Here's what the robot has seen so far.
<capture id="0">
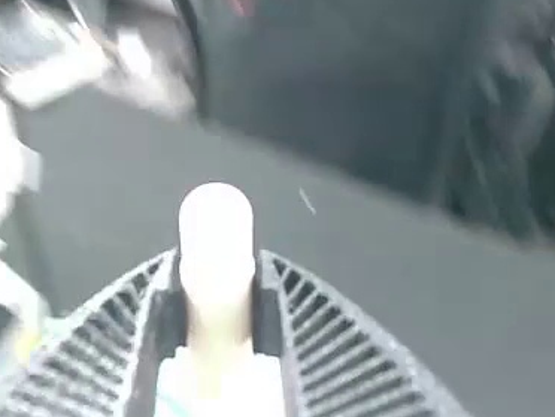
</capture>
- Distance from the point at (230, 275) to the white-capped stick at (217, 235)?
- ~0.8 cm.
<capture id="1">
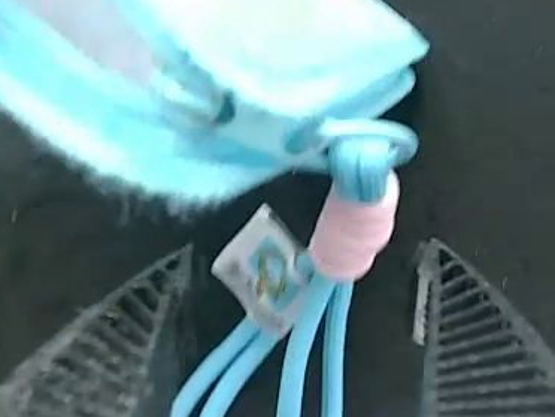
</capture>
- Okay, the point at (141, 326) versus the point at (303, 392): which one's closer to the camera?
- The point at (141, 326).
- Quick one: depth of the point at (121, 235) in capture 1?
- ~20.7 cm.
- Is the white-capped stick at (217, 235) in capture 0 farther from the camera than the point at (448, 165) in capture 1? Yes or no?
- No.
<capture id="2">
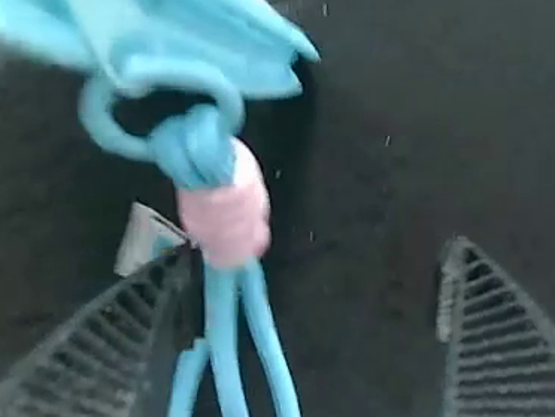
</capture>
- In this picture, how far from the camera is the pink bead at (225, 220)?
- ~13.8 cm.
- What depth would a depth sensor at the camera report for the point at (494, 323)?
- ~10.7 cm.
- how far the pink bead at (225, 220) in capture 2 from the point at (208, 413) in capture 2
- ~6.8 cm.
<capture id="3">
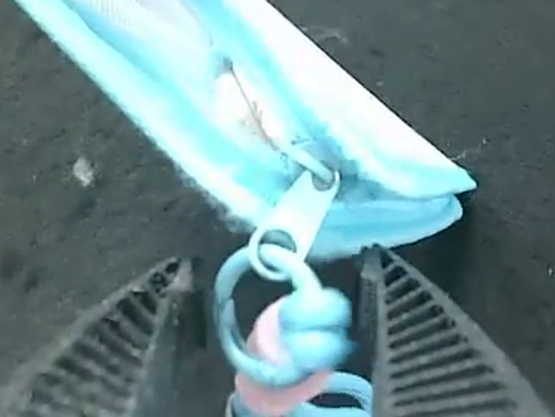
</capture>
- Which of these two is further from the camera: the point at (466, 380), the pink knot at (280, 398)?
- The pink knot at (280, 398).
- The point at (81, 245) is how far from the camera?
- ~25.7 cm.
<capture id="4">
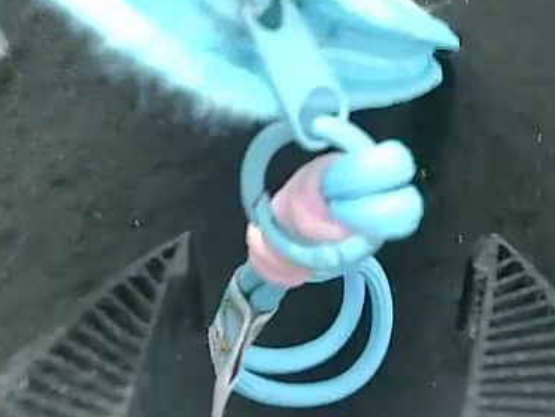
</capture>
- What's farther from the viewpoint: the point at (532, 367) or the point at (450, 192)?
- The point at (450, 192).
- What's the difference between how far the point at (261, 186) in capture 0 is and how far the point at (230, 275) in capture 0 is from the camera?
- ~41.4 cm.
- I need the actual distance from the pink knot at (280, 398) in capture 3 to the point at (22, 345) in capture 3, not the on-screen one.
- ~12.8 cm.
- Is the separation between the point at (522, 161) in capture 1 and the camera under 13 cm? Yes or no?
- No.
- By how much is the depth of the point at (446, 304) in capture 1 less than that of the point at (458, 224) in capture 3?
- 15.2 cm.
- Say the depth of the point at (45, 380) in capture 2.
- ~9.5 cm.
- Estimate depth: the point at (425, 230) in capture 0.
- ~50.5 cm.
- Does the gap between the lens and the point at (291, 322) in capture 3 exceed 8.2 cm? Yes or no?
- Yes.
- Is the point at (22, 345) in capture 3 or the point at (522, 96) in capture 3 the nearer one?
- The point at (22, 345) in capture 3.
